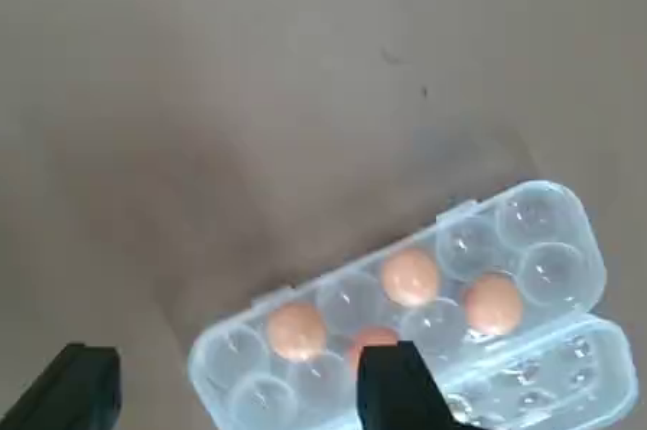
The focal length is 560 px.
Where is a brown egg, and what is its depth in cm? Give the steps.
Location: (295, 325)
Opposite edges: (267, 332), (325, 332)
Apparent size = 325 - 267 = 58 px
True size ~ 4.1 cm
Distance = focal length * true size / apparent size = 560 * 4.1 / 58 = 39.6 cm
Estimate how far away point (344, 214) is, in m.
0.423
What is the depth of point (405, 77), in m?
0.404
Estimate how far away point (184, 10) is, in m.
0.389
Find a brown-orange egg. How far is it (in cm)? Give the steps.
Location: (410, 277)
Opposite edges: (381, 277), (439, 277)
Apparent size = 439 - 381 = 58 px
True size ~ 3.9 cm
Distance = focal length * true size / apparent size = 560 * 3.9 / 58 = 37.7 cm
